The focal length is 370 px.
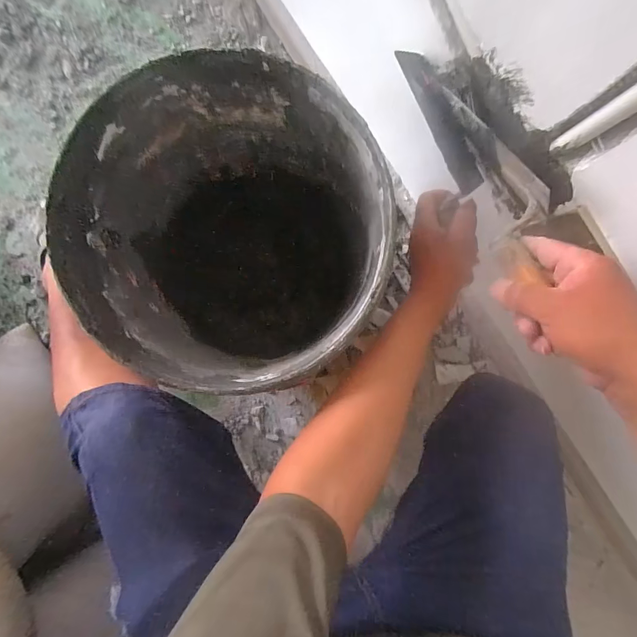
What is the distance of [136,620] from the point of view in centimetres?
33.1

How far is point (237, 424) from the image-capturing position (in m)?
0.70

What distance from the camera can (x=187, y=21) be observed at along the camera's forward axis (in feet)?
2.23

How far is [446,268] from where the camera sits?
0.40 metres

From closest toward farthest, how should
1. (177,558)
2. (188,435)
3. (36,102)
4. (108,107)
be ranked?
(108,107)
(177,558)
(188,435)
(36,102)

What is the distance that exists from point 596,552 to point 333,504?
0.72m

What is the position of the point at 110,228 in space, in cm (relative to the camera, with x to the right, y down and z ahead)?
(-23.3, -10.1, 41.5)

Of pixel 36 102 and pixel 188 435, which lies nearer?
pixel 188 435

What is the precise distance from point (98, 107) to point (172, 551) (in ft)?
1.38

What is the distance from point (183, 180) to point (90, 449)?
0.34 m

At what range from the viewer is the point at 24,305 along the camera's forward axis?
70.5cm

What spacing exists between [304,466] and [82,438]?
0.23 m

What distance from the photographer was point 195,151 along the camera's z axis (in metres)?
0.47

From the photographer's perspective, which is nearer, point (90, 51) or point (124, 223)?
point (124, 223)

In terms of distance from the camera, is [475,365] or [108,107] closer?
[108,107]

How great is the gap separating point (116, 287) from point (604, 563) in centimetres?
96.3

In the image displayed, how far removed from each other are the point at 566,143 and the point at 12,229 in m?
0.87

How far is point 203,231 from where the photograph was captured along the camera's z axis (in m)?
0.55

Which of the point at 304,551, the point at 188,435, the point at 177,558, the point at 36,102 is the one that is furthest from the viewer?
the point at 36,102

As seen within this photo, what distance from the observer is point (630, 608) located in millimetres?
706

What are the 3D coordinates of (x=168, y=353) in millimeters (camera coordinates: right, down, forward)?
(-164, 38, 404)

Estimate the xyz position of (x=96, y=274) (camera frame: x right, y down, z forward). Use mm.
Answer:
(-228, -45, 380)

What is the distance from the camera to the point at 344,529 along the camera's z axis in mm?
291
